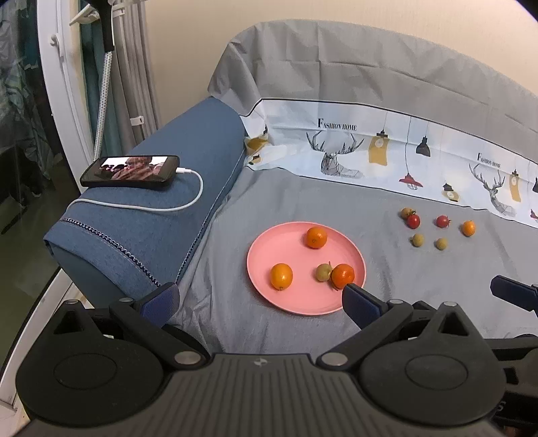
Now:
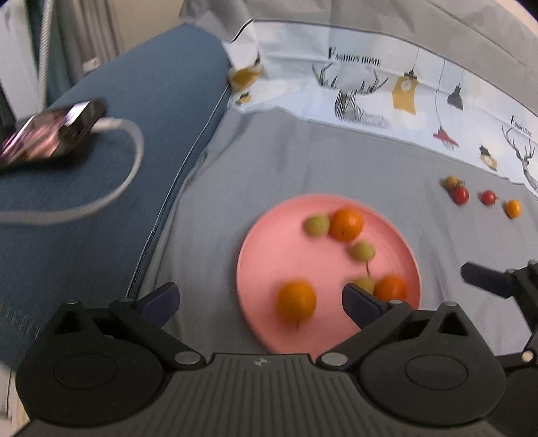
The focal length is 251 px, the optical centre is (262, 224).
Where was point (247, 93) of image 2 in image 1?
[258, 155]
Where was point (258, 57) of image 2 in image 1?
[265, 128]
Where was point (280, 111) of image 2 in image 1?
[281, 168]
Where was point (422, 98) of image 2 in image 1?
[394, 151]
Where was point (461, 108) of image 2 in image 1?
[428, 155]
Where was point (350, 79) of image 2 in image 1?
[334, 143]
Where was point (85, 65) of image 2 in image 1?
[134, 120]
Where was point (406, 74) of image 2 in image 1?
[378, 134]
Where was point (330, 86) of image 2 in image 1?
[319, 149]
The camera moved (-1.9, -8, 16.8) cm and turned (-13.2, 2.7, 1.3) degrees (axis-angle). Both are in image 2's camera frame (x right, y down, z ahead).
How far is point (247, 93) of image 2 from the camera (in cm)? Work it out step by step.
Match in image 1: (258, 155)
Lens distortion: too large to triangulate
Depth ≈ 47.0 cm
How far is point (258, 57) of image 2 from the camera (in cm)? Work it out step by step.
Match in image 1: (265, 128)
Lens distortion: too large to triangulate
Depth ≈ 42.0 cm
